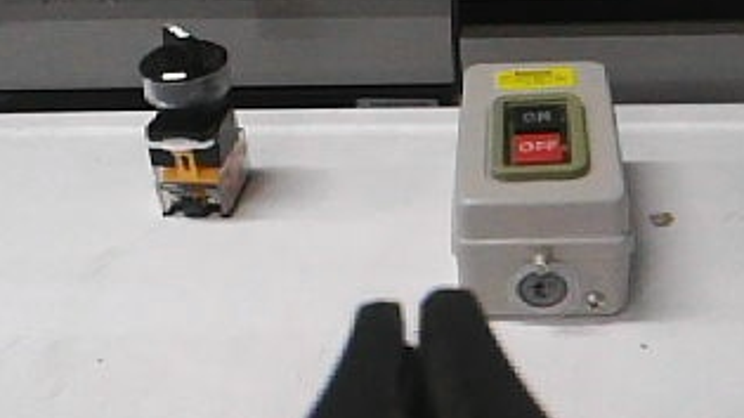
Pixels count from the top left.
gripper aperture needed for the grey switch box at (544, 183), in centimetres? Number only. 5.7
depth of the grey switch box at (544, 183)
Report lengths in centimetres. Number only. 38.5
